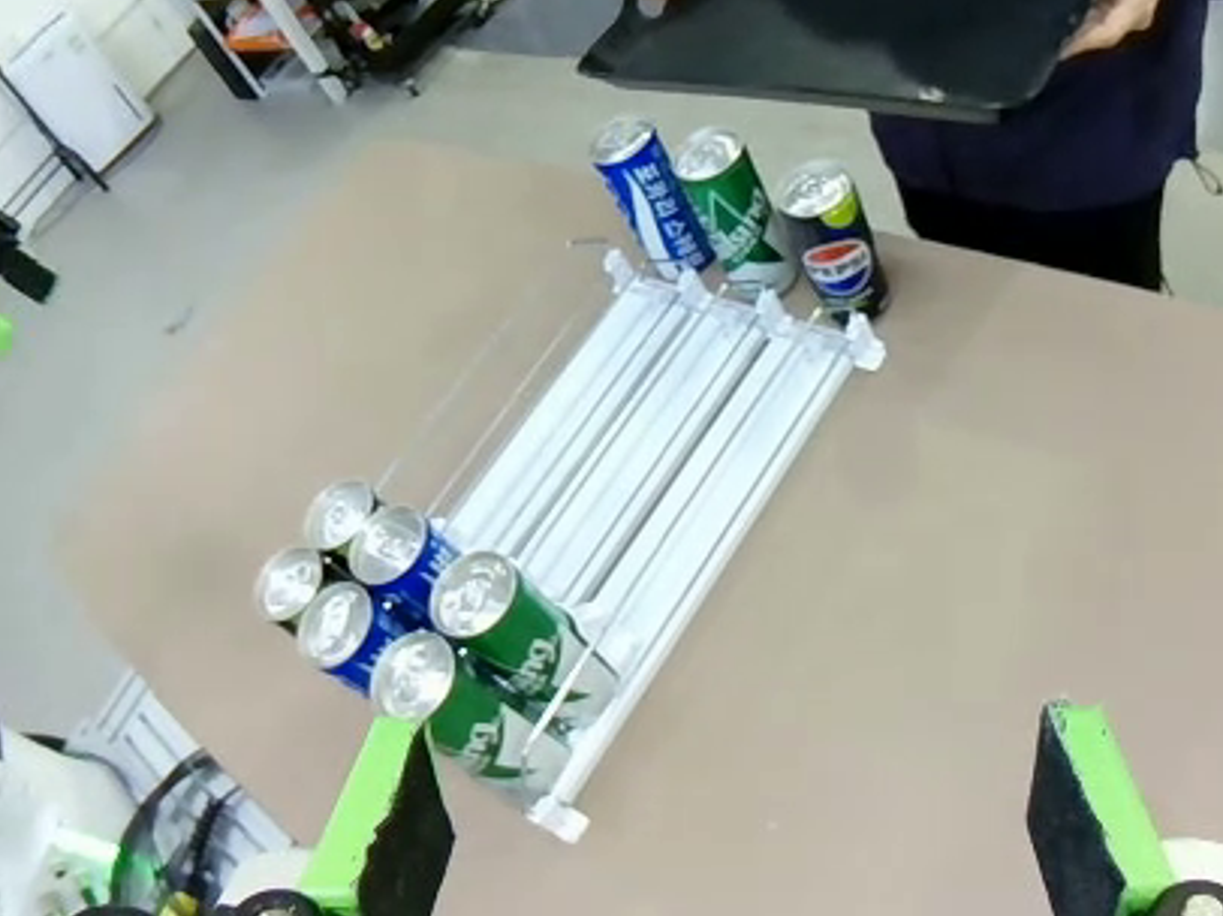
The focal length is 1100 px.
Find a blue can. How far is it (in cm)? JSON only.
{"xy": [628, 152], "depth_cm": 76.0}
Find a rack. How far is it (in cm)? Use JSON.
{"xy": [643, 444], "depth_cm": 75.7}
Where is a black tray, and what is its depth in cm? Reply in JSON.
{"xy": [911, 1], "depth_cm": 66.4}
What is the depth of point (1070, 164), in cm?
85.8
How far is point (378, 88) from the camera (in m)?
2.995
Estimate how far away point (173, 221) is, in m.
2.999
